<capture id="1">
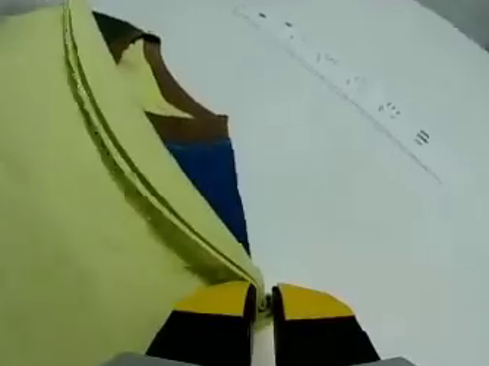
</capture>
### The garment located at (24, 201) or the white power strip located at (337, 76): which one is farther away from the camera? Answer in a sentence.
The white power strip is more distant.

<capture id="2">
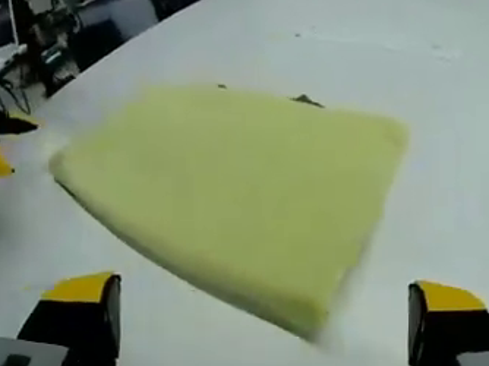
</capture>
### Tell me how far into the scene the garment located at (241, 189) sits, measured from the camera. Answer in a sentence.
The garment located at (241, 189) sits about 26.6 cm away.

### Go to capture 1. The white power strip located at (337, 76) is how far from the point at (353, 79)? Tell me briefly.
Close to 1.9 cm.

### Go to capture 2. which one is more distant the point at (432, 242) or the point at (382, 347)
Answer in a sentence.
The point at (432, 242) is further away.

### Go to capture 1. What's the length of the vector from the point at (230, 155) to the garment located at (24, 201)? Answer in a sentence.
My estimate is 12.7 cm.

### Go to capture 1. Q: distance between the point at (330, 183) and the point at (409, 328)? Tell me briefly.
Estimated: 10.8 cm.

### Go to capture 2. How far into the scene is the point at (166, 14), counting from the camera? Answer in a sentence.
It's 196.9 cm away.

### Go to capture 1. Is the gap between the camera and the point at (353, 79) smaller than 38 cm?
Yes

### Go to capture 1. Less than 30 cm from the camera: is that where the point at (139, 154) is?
Yes

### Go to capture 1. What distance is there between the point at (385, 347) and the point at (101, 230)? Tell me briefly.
Roughly 16.0 cm in a straight line.

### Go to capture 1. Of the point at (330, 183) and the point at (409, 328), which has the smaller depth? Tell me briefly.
Going with the point at (409, 328).

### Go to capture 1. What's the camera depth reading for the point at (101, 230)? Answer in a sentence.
It's 14.3 cm away.

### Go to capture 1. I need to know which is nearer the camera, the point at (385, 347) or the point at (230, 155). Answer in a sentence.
The point at (385, 347) is in front.

